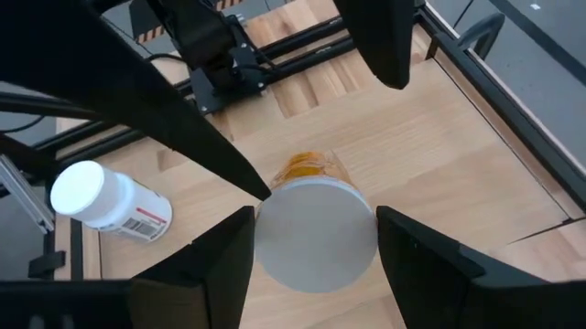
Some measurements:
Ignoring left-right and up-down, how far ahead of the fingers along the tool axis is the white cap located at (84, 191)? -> Roughly 10 centimetres.
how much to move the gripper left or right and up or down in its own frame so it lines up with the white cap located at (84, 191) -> Go 16 centimetres left and 4 centimetres down.
